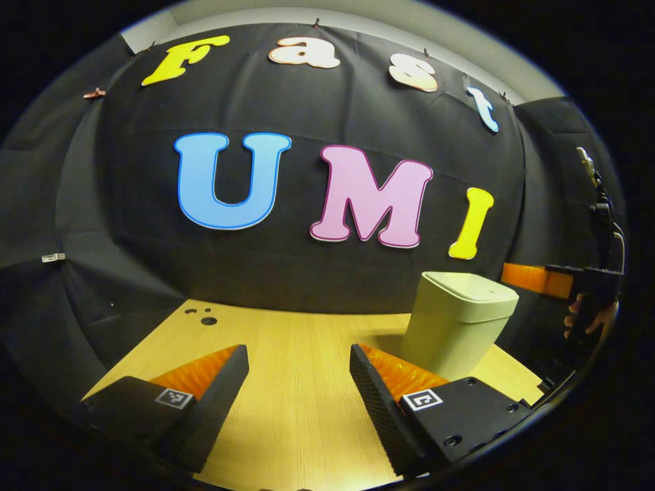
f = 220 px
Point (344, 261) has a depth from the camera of 67.0 cm.
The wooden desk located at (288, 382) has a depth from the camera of 39.6 cm.
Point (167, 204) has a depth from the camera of 52.3 cm.
